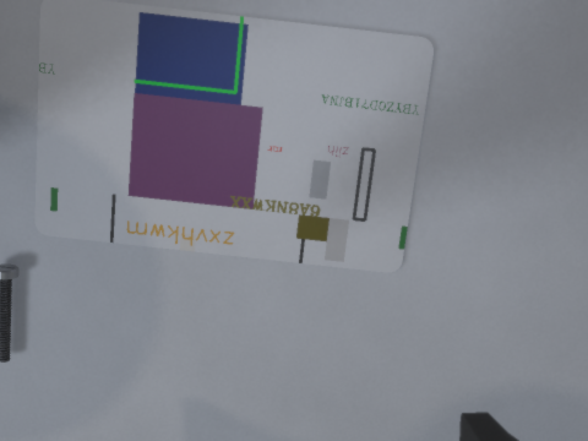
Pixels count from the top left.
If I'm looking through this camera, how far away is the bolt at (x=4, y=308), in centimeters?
16.9 cm.
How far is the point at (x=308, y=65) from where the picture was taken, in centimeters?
15.8 cm.
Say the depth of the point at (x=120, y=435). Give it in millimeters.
181 mm.
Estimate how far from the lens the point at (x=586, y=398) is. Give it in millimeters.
177 mm.
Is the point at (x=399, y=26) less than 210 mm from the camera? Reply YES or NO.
YES.
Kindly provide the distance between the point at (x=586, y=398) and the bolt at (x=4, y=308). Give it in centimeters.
14.2 cm.
